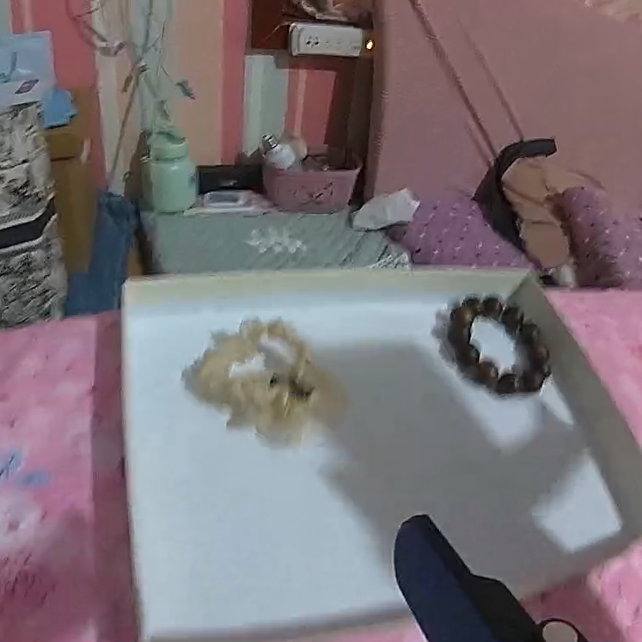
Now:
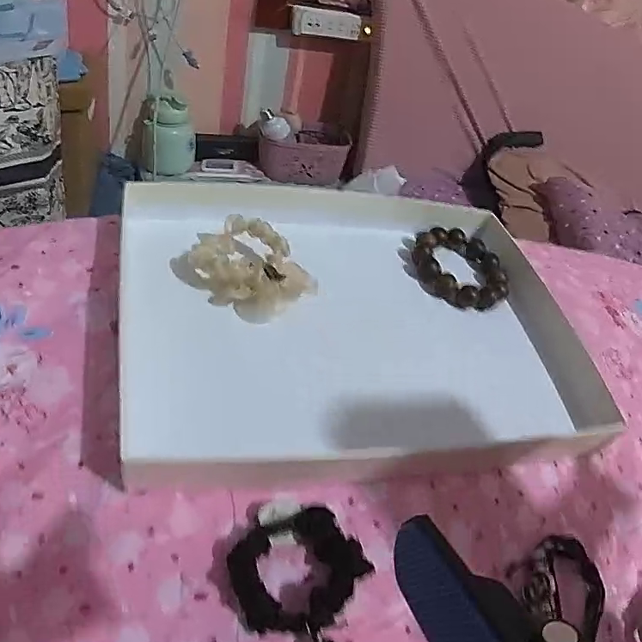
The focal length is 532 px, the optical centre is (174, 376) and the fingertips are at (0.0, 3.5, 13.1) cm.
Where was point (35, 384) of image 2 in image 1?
[41, 544]
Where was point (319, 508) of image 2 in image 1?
out of view
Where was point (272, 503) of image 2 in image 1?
out of view
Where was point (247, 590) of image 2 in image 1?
out of view
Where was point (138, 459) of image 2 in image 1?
[161, 636]
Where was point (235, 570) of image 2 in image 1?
out of view
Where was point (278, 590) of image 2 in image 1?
out of view
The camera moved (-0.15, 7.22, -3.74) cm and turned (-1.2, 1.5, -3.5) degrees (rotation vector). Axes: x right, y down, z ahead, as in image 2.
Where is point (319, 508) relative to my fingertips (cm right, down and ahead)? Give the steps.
Match in image 1: out of view, so can't triangulate
Depth by eye ≈ 24.2 cm
Right of the camera ≈ 6.9 cm
Down from the camera ≈ 6.3 cm
Offset = (right, down, depth) − fingertips = (6.9, 6.3, 24.2) − (0.0, 3.5, 13.1) = (6.9, 2.8, 11.1) cm
Is that point where the fingertips would close? no
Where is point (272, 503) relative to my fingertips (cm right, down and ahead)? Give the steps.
Match in image 1: out of view, so can't triangulate
Depth by eye ≈ 25.6 cm
Right of the camera ≈ 4.9 cm
Down from the camera ≈ 6.3 cm
Offset = (right, down, depth) − fingertips = (4.9, 6.3, 25.6) − (0.0, 3.5, 13.1) = (4.9, 2.8, 12.5) cm
Is that point where the fingertips would close? no
